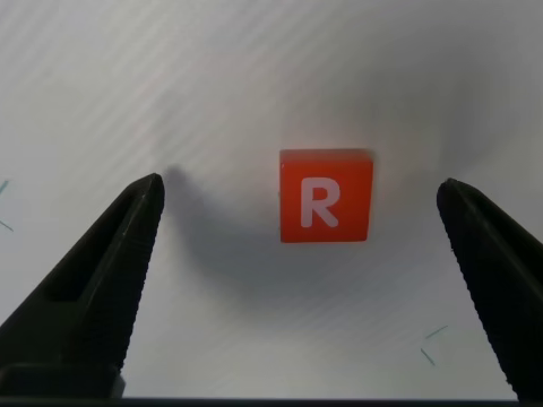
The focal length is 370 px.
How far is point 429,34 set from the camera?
114 millimetres

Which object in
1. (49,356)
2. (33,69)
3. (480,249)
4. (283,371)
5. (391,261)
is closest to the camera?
(49,356)

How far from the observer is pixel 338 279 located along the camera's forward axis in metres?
0.148

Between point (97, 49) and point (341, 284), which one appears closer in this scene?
point (97, 49)

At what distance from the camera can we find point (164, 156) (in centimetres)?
12.8

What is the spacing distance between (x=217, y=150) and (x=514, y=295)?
95mm

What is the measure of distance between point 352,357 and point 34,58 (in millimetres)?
168

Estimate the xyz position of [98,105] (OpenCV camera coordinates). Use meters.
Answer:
(-0.058, -0.033, 0.121)

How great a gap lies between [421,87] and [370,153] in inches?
1.05

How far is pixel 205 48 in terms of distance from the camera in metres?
0.115

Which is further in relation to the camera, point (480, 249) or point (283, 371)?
point (283, 371)

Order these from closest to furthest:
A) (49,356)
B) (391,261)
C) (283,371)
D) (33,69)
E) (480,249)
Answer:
(49,356) < (480,249) < (33,69) < (391,261) < (283,371)

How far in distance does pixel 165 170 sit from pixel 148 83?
1.17 inches

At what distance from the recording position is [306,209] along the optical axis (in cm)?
11.9

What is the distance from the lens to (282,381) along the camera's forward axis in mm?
167

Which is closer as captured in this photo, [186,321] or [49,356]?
[49,356]

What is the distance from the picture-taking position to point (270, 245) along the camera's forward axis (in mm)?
141

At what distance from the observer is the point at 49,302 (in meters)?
0.073

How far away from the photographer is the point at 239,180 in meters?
0.131

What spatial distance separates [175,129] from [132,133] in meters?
0.015

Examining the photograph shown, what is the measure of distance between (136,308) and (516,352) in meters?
0.093

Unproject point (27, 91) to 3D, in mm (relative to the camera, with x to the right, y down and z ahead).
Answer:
(-81, -37, 119)

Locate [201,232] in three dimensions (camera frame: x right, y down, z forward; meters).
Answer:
(-0.026, 0.011, 0.139)
